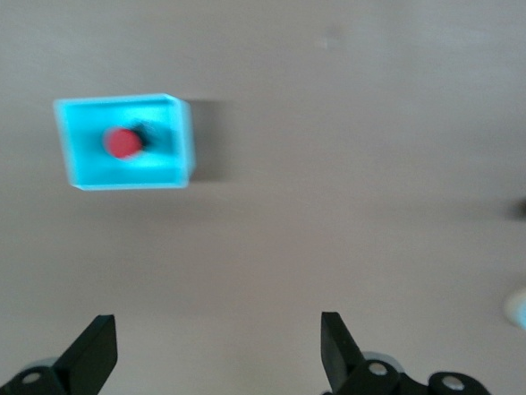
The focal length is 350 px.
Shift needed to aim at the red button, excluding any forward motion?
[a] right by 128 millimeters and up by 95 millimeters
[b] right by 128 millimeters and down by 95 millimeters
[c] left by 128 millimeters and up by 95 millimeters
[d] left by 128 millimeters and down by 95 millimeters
c
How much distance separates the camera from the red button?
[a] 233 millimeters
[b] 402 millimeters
b
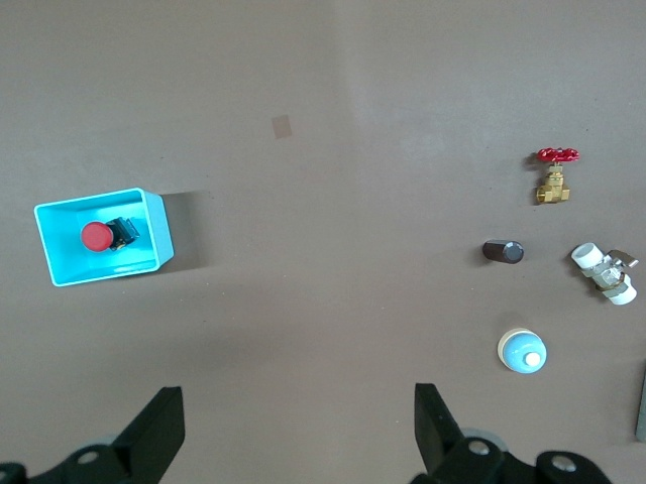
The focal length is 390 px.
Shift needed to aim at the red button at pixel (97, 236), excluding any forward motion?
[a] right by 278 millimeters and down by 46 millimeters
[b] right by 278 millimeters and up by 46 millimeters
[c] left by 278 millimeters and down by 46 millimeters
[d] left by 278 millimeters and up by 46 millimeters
d
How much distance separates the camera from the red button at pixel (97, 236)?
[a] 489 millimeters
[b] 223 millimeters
a
